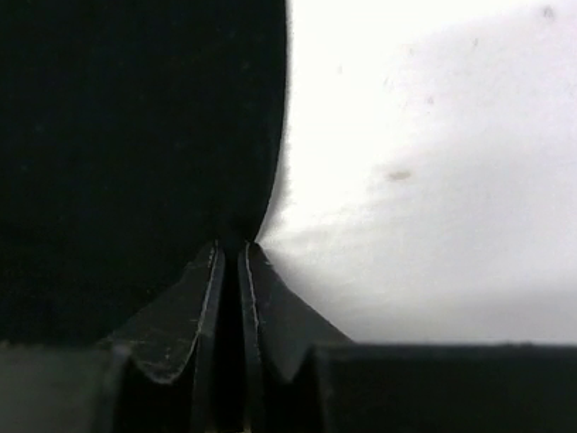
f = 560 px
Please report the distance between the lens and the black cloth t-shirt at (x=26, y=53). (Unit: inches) ~6 in
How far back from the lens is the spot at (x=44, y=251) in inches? ~6 in
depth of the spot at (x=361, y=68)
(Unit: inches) ~6 in
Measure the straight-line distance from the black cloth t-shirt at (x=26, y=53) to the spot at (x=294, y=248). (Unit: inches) ~4 in
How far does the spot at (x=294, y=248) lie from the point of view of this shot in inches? ~6 in
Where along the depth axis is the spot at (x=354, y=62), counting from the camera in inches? ~6 in
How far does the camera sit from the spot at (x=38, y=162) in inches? ~6 in
